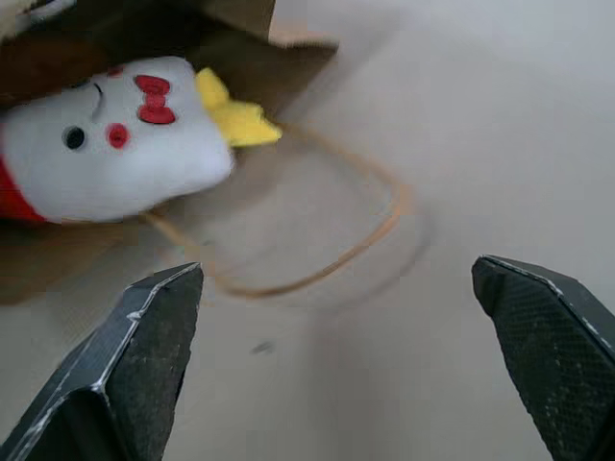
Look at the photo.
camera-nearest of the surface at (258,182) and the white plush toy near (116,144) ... the white plush toy near (116,144)
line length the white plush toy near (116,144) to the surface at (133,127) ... 1.0 centimeters
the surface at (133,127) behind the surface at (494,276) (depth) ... 6.4 centimeters
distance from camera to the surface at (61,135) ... 15.1 centimeters
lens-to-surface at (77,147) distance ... 15.2 centimeters
